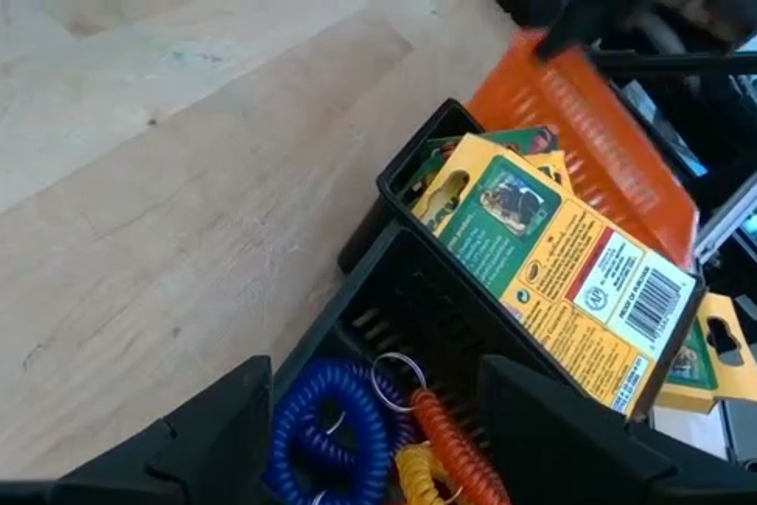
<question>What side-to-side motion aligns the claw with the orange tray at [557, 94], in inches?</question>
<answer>right: 4.7 inches</answer>
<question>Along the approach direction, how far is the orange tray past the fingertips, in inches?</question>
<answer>8.2 inches</answer>
